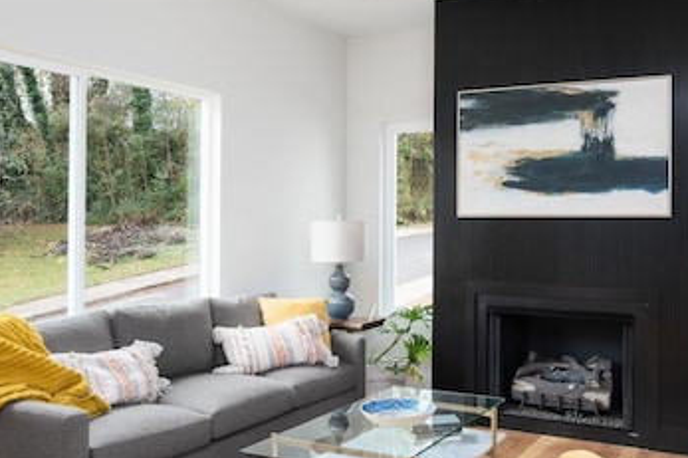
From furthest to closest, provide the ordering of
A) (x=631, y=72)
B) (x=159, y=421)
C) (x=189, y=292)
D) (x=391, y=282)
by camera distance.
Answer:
(x=391, y=282) > (x=189, y=292) > (x=631, y=72) > (x=159, y=421)

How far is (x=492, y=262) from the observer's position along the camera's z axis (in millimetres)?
4412

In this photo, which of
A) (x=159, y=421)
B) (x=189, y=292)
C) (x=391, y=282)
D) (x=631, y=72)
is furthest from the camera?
(x=391, y=282)

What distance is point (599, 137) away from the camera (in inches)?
159

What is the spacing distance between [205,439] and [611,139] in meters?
2.72

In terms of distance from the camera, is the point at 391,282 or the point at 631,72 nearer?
the point at 631,72

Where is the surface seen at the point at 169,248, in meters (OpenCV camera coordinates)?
(-1.03, 0.12, 4.51)

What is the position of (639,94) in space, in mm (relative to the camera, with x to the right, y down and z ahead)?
(1716, -788, 3890)

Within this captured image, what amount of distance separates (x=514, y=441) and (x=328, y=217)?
229cm

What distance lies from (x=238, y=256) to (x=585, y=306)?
2239 mm

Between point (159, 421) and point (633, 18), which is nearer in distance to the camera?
point (159, 421)

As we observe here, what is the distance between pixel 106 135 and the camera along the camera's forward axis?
413cm

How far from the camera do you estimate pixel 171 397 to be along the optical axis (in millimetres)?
3499

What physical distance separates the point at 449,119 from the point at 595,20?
1.11 meters

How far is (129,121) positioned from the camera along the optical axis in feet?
13.9

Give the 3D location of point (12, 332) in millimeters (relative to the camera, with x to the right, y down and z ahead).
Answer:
(-1323, 418, 3136)

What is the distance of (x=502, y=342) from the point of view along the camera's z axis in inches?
175

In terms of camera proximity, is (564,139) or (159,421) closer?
(159,421)

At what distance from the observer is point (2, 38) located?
3.47m

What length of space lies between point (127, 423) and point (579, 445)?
252 cm

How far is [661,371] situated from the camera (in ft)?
12.5

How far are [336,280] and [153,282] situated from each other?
125cm

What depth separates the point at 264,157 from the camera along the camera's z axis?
16.3ft
